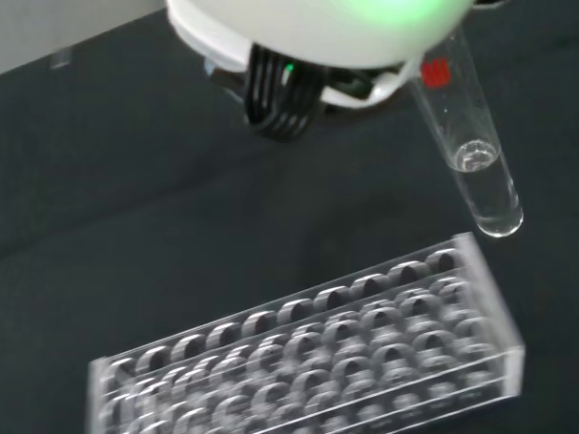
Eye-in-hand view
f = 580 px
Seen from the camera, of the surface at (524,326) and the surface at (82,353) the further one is the surface at (82,353).
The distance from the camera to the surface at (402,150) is 50.9 centimetres.
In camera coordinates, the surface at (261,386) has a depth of 40.5 centimetres.
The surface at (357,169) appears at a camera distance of 51.1 centimetres.
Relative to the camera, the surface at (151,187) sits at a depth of 57.4 centimetres.
